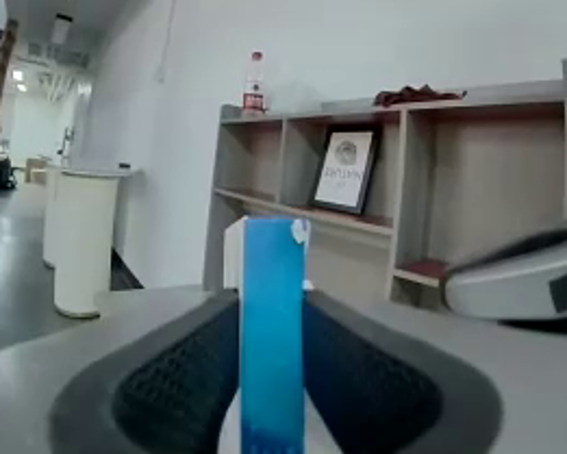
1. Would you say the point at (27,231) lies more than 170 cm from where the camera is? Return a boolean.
True
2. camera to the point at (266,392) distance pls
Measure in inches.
Its depth is about 4.3 in.
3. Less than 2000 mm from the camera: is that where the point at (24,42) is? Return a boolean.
False
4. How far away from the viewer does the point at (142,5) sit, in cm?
About 225.4 cm.
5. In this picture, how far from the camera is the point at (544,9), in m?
0.421 m.
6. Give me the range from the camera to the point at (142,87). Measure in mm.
Roughly 2032 mm.
